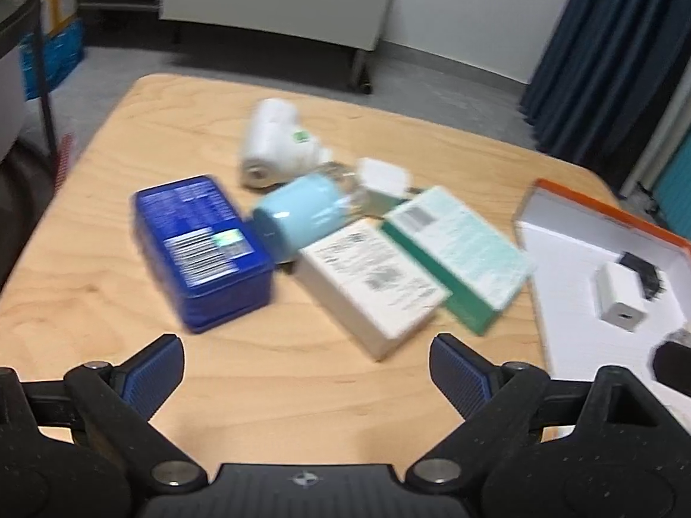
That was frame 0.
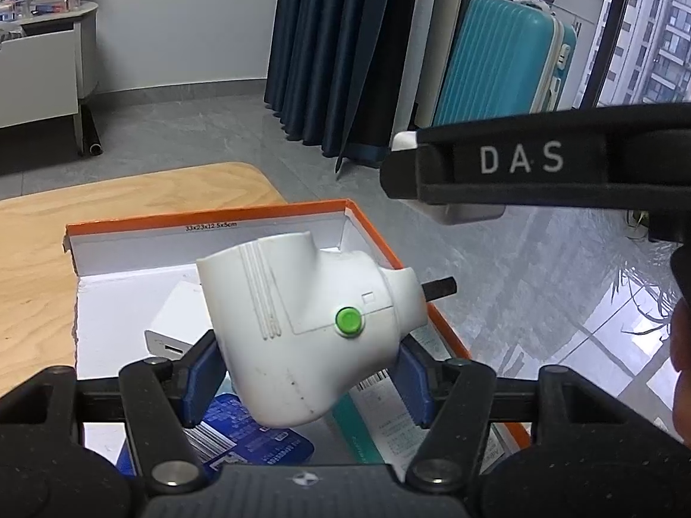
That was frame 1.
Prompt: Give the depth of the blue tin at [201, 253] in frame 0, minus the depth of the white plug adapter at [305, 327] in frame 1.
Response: 0.094 m.

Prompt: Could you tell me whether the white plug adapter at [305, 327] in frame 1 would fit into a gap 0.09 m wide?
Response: Yes.

